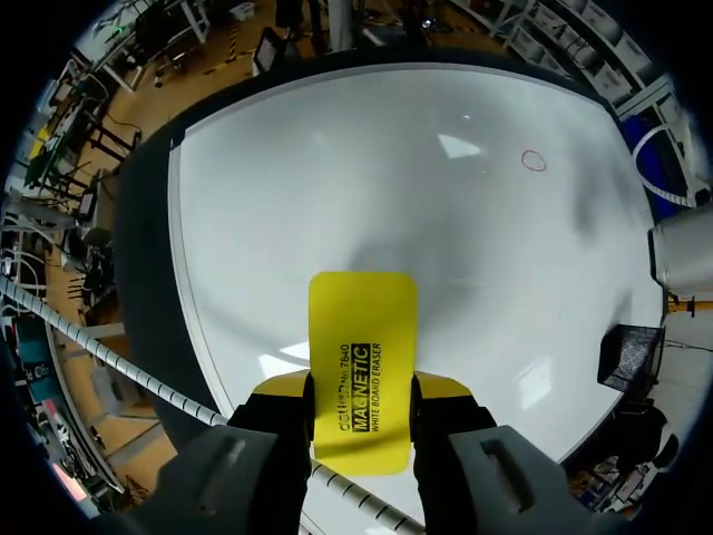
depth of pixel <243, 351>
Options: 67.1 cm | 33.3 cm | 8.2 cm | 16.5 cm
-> 16.5 cm
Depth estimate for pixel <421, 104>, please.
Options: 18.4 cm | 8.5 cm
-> 18.4 cm
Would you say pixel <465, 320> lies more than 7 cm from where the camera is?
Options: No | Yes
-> Yes
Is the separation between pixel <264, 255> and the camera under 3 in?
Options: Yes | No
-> No
